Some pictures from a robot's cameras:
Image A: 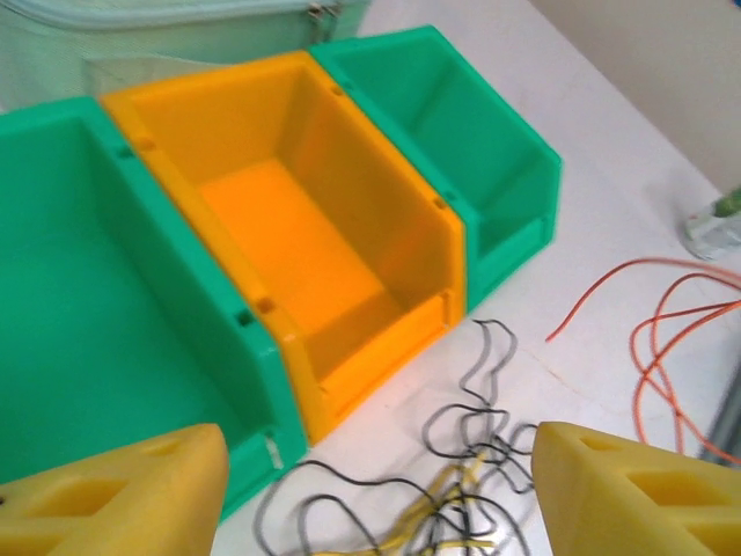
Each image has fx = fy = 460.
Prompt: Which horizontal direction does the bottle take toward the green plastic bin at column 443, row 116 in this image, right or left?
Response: Left.

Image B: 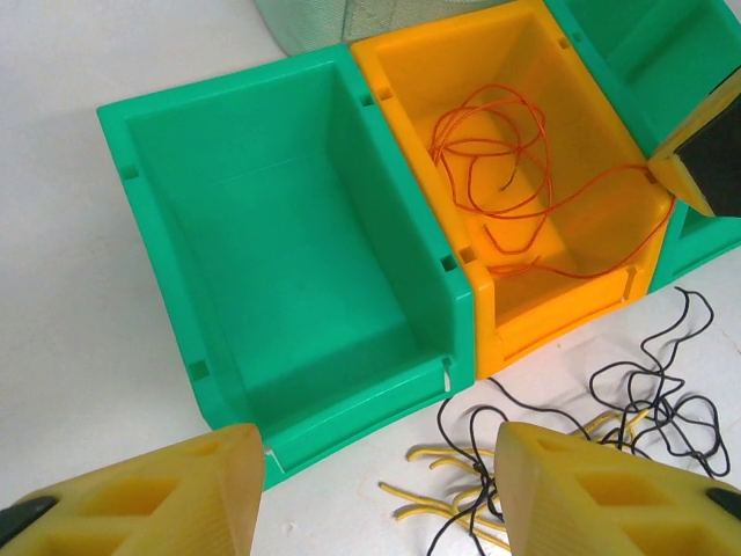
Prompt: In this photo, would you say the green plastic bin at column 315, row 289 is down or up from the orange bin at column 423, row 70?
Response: Down.

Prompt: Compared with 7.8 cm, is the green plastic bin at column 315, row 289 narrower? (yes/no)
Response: No.

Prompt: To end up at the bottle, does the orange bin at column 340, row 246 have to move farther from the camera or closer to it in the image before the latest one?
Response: Farther.

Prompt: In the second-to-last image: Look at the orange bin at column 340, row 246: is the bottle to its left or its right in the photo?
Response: Right.

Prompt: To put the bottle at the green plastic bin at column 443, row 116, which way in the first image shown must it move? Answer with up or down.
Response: Up.

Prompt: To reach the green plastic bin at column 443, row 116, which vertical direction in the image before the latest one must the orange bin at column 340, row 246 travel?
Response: Up.

